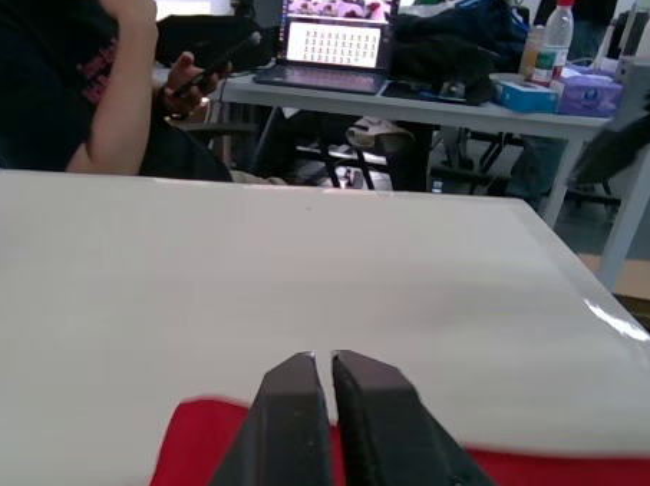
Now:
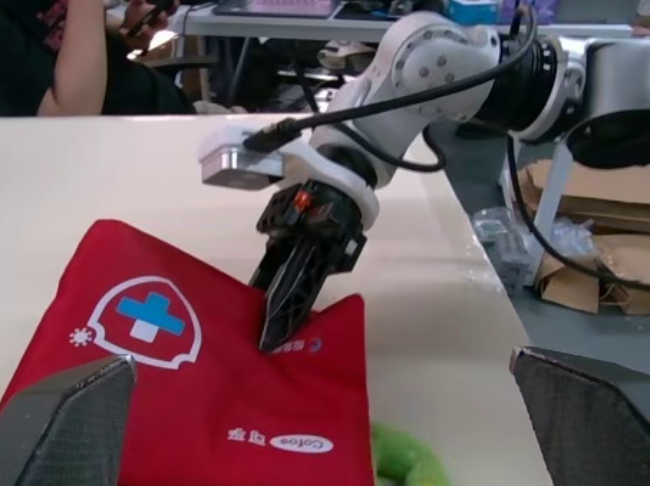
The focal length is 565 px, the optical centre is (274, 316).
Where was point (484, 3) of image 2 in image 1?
[543, 91]
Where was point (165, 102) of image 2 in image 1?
[201, 168]
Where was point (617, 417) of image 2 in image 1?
on the gripper
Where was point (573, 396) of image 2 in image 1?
on the gripper
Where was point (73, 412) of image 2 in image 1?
on the gripper
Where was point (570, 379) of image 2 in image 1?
on the gripper
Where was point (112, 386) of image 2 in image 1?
on the gripper
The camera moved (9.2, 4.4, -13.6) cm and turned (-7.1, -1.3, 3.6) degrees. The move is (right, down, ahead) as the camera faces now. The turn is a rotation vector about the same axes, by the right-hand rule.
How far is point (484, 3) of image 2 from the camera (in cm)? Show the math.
Match in image 1: (543, 91)
Lens distortion: small
Without the rotation = (543, 91) rotated by (7.1, 1.3, -3.6) degrees = (558, -17)
Parallax in x = 558 - 484 = 74 px
Pixels from centre = 558 - 274 = 284 px
Depth = (focal length * move right - pixels from centre * move ahead) / parallax = (565 * 9.2 - 284 * (-13.6)) / 74 = (5198 - (-3862.4)) / 74 = 9060.4 / 74 = 122.4 cm
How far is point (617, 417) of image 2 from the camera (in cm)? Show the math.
Match in image 1: it moves with the camera, so can't triangulate
Estimated depth ~ 7.2 cm
